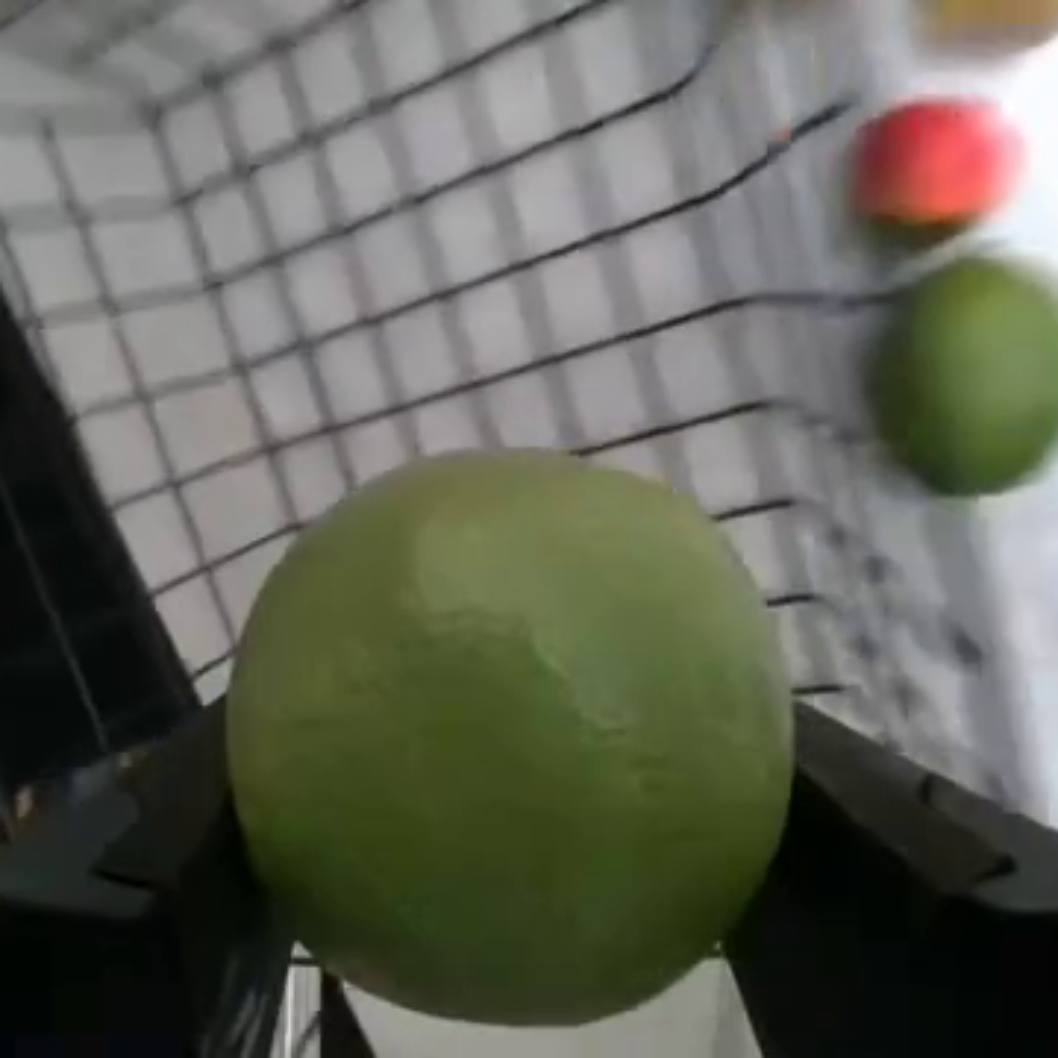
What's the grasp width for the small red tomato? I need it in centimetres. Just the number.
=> 3.5
